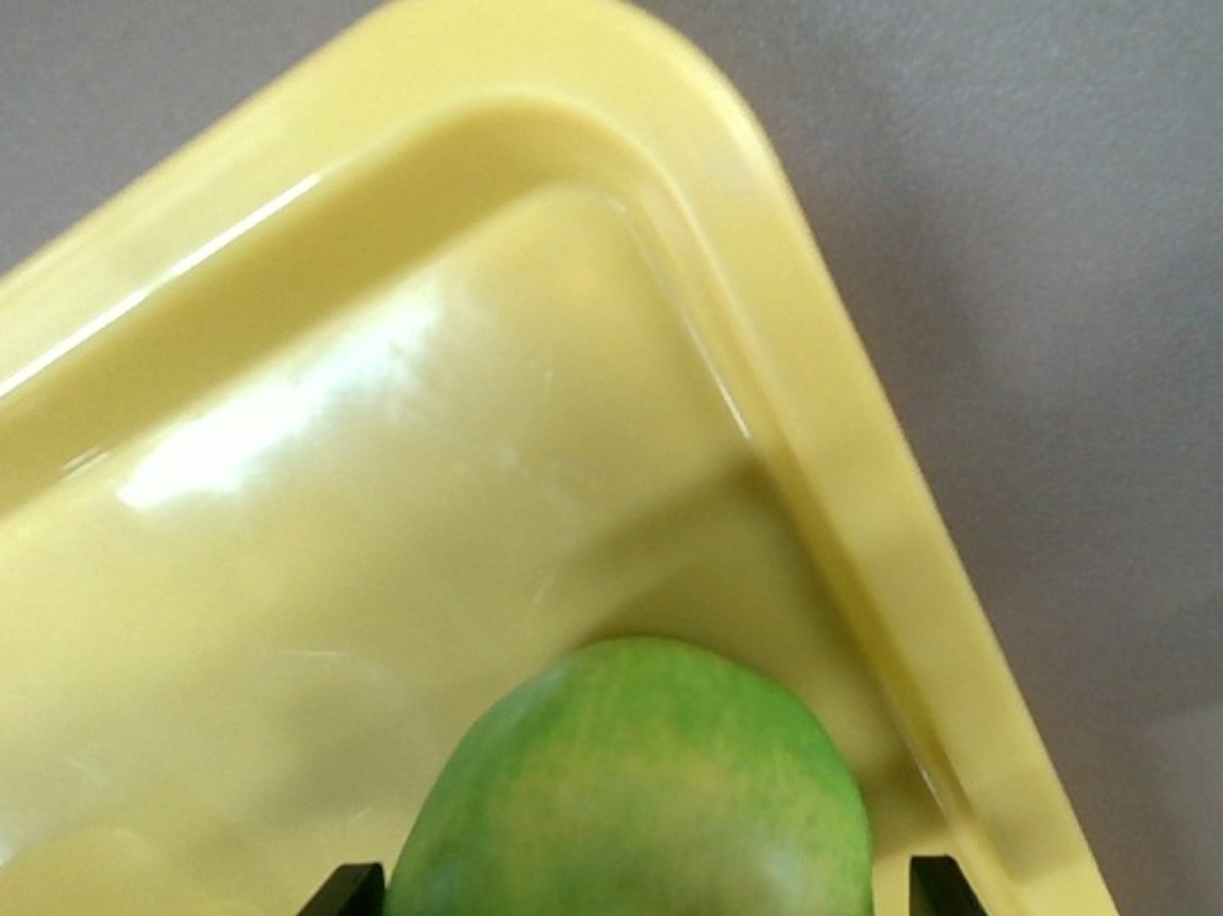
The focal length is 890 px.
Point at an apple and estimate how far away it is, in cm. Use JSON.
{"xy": [628, 905], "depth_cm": 11.5}
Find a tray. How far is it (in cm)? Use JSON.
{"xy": [461, 372], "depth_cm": 15.1}
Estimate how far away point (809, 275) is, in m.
0.114
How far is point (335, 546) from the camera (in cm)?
16.9
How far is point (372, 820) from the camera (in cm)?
19.9
